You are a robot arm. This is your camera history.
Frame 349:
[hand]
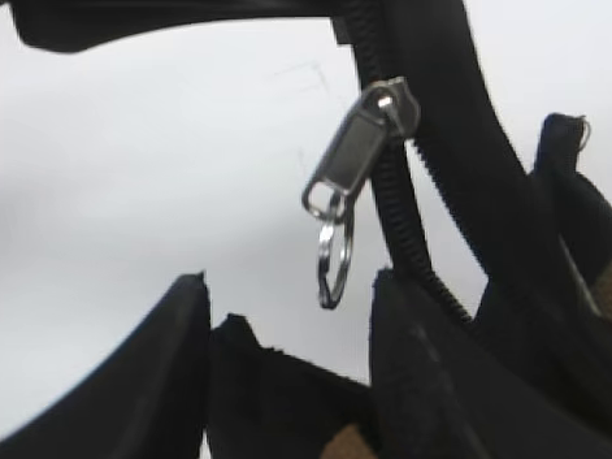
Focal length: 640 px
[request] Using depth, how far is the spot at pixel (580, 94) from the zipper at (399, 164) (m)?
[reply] Around 0.317 m.
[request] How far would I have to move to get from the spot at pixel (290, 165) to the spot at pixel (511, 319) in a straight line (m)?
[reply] Around 0.273 m.
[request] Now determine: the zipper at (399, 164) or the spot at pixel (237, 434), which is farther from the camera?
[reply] The spot at pixel (237, 434).
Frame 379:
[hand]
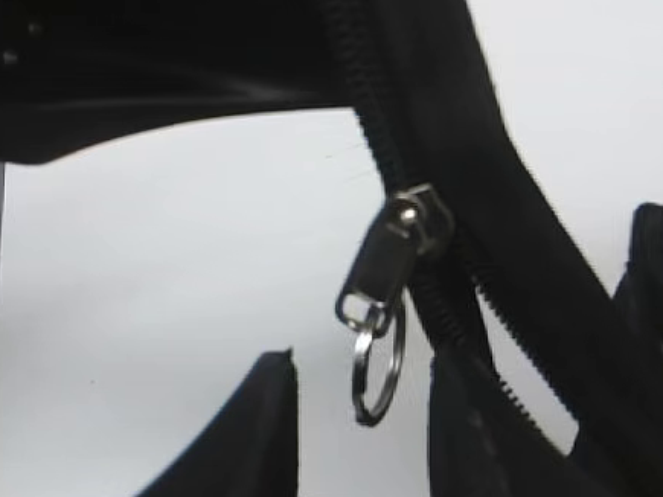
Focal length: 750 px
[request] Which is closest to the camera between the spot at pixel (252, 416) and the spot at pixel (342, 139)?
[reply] The spot at pixel (252, 416).
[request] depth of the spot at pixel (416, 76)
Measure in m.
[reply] Around 0.106 m.
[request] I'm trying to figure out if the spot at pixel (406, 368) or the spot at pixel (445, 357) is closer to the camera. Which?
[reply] The spot at pixel (445, 357).
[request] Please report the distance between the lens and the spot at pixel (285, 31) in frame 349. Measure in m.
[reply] Around 0.470 m.
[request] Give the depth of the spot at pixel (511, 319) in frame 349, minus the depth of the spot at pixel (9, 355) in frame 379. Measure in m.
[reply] -0.286 m.
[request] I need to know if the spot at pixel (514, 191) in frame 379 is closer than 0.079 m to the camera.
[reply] Nope.
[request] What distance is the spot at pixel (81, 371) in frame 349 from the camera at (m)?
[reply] Around 0.351 m.
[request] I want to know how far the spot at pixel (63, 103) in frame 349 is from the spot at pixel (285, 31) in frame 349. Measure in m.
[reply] Around 0.174 m.
